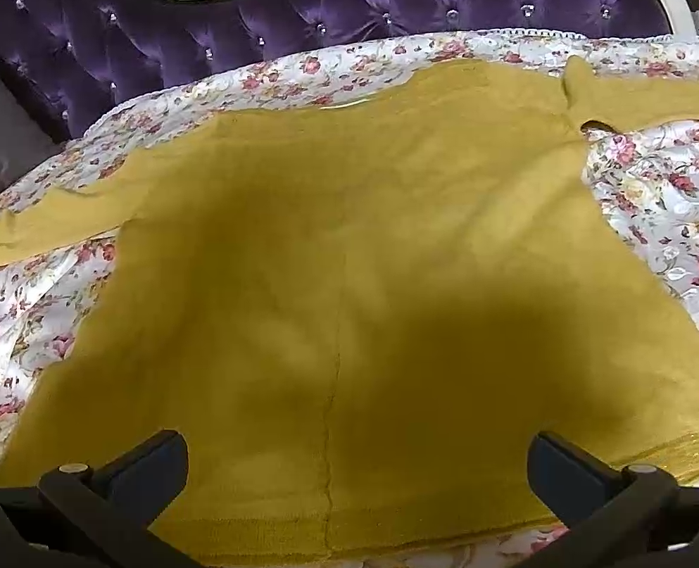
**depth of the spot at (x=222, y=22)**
27.8 inches

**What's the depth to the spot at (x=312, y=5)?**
25.5 inches

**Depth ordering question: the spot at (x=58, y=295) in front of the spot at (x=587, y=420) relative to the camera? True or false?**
false

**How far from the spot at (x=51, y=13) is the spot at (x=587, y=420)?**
37.0 inches

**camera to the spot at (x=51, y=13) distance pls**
27.4 inches

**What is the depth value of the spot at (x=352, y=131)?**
18.4 inches

